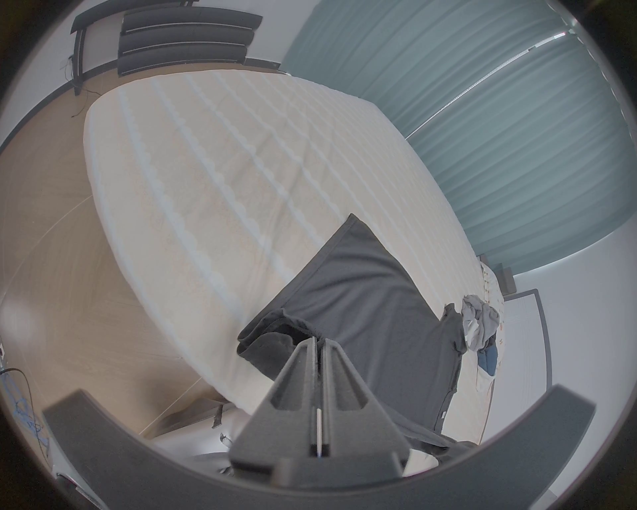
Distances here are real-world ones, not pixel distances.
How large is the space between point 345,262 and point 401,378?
0.801 feet

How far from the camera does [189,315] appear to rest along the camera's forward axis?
0.488ft

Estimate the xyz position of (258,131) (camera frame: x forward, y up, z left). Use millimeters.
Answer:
(275, 234, 111)

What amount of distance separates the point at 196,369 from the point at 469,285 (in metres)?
1.089

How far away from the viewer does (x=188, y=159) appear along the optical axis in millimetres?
189

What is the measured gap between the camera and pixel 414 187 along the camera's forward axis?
0.639 metres

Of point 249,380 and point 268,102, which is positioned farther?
point 268,102

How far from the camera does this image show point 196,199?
184 mm

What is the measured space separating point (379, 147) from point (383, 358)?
2.246ft

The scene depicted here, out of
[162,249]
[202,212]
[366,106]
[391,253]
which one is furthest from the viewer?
[366,106]

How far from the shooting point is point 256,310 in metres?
0.187

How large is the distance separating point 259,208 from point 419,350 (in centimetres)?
41.4

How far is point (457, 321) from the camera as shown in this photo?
1.418ft

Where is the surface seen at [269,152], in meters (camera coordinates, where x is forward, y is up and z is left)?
(0.273, 0.182, 0.085)

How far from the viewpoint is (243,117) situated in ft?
0.873

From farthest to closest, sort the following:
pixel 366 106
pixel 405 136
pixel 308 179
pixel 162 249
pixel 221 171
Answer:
1. pixel 405 136
2. pixel 366 106
3. pixel 308 179
4. pixel 221 171
5. pixel 162 249

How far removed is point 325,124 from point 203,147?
1.192ft

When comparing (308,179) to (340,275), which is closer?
(340,275)

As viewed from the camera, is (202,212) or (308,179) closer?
(202,212)

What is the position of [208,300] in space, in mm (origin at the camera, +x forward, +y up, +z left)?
(162, -49, 116)

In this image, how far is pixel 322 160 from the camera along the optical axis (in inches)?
13.61

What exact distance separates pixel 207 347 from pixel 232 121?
36.2 cm

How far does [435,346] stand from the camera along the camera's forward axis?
34.9 centimetres
